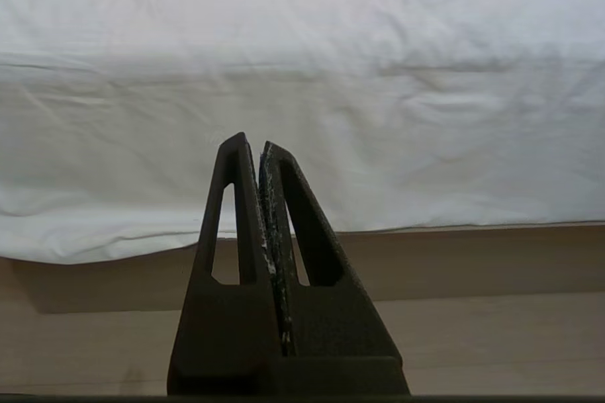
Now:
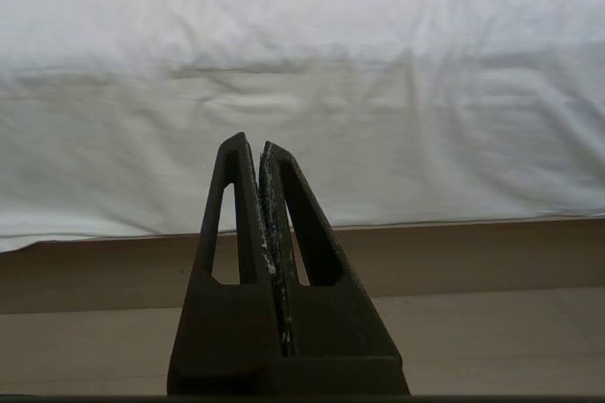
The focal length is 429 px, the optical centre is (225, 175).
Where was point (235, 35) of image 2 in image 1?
[444, 33]
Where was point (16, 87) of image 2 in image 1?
[220, 82]
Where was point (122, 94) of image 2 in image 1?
[328, 91]
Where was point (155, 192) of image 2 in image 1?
[336, 189]
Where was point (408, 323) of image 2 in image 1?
[519, 323]
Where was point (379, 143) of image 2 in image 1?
[567, 143]
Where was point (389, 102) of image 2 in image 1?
[589, 101]
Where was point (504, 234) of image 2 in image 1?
out of view
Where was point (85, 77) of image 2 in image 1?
[294, 73]
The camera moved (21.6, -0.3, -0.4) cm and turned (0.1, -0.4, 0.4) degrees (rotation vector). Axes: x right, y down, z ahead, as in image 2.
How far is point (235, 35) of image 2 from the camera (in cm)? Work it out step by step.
Match in image 1: (444, 33)
Lens distortion: small
Without the rotation = (444, 33) rotated by (-0.1, 0.4, -0.4) degrees = (447, 32)
Shift in x = 447 − 235 = 212 px
Pixels from centre = 447 − 225 = 222 px
Depth = (focal length × move right − pixels from centre × move ahead) ÷ shift = (429 × 21.6 − 222 × (-0.4)) ÷ 212 = (9266.4 − (-88.8)) ÷ 212 = 9355.2 ÷ 212 = 44.1 cm
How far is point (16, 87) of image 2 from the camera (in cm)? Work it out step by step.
Match in image 1: (220, 82)
Lens distortion: small
Without the rotation = (220, 82) rotated by (-0.1, 0.4, -0.4) degrees = (222, 83)
Shift in x = 222 − 16 = 206 px
Pixels from centre = 222 − 225 = -3 px
Depth = (focal length × move right − pixels from centre × move ahead) ÷ shift = (429 × 21.6 − (-3) × (-0.4)) ÷ 206 = (9266.4 − 1.2) ÷ 206 = 9265.2 ÷ 206 = 45.0 cm
